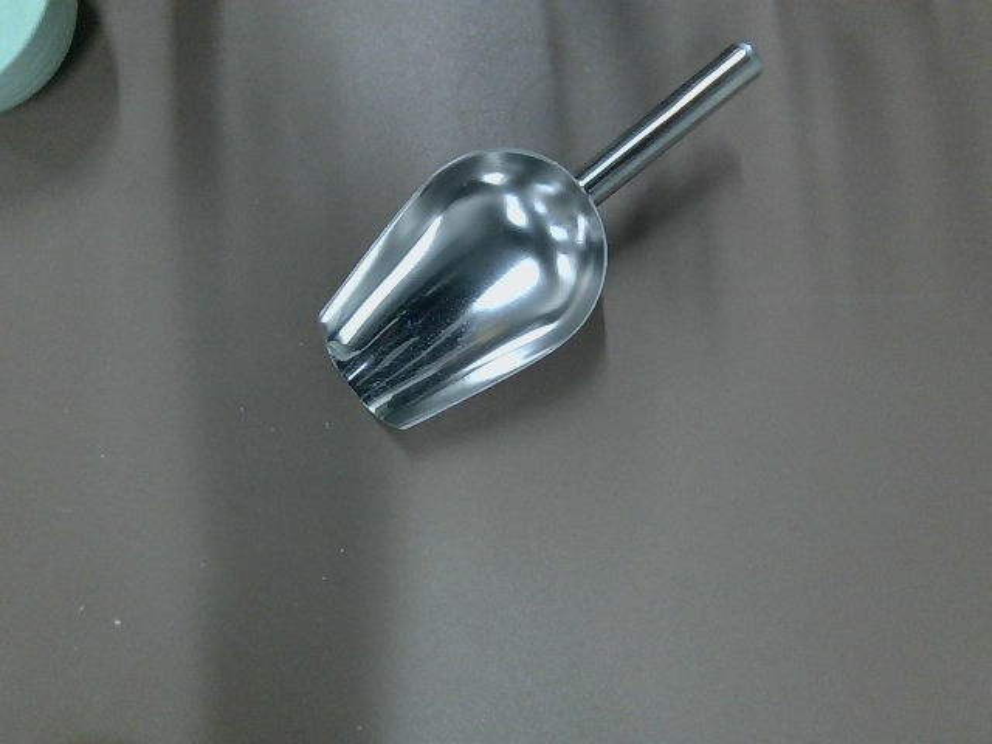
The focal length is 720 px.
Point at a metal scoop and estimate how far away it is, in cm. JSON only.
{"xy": [465, 301], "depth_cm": 33.2}
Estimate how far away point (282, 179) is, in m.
0.363
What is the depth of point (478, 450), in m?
0.352
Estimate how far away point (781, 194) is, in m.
0.357
